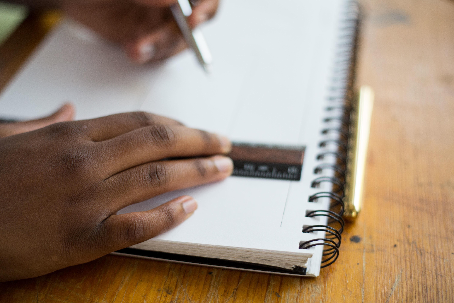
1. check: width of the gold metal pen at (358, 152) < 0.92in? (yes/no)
yes
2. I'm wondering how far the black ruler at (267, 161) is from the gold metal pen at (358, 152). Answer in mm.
Approximately 57mm.
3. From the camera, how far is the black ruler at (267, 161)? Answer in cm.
Its depth is about 26.7cm.
